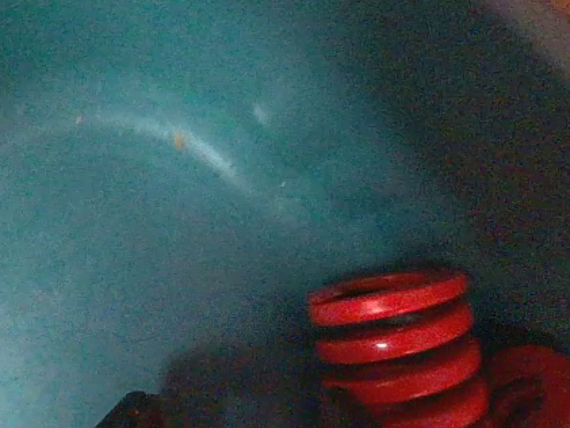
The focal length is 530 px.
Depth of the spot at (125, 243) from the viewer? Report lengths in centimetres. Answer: 9.9 centimetres.
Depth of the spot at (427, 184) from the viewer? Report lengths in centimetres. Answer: 8.9 centimetres.
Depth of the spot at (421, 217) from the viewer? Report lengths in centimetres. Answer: 9.7 centimetres.
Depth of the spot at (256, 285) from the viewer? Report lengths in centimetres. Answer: 10.7 centimetres.
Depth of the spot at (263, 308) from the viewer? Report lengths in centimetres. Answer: 10.7 centimetres.
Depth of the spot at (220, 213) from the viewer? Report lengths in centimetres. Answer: 10.5 centimetres.
